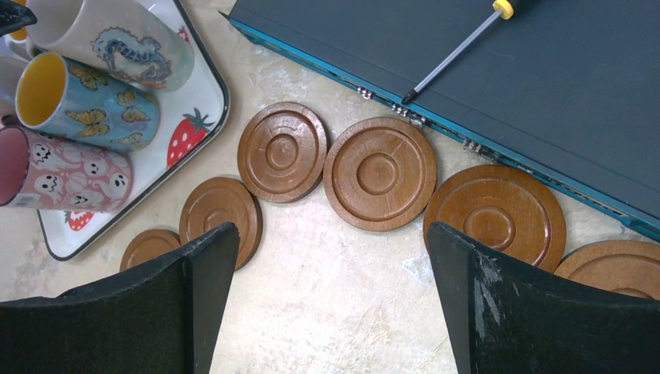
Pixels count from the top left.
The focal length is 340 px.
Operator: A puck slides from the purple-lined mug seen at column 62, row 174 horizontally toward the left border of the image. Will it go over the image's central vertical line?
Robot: No.
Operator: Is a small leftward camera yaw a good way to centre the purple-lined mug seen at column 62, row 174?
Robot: Yes.
